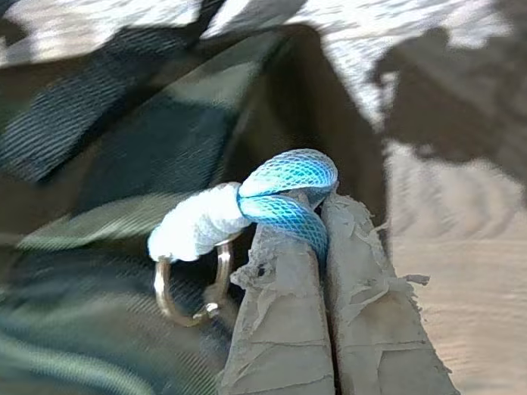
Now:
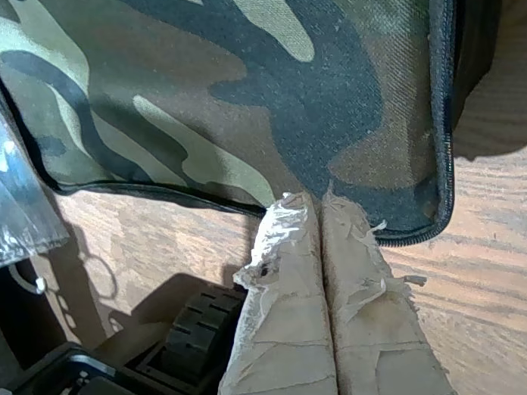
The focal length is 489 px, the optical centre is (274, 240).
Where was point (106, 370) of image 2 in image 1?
out of view
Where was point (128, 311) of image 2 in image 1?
out of view
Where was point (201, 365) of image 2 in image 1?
out of view
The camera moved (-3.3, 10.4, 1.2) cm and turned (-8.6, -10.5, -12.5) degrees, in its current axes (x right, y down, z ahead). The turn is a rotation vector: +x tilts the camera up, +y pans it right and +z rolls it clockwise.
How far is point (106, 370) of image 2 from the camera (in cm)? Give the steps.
Same point in image 1: out of view, so can't triangulate
Depth ≈ 47.7 cm
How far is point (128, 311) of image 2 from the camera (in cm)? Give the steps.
Same point in image 1: out of view, so can't triangulate
Depth ≈ 77.4 cm
